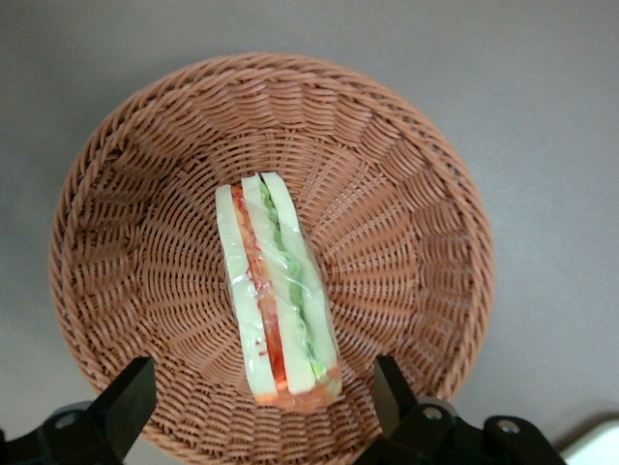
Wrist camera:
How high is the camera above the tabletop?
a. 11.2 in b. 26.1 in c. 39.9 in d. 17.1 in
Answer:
a. 11.2 in
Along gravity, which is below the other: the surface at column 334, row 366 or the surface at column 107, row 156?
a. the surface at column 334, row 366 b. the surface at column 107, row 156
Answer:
b. the surface at column 107, row 156
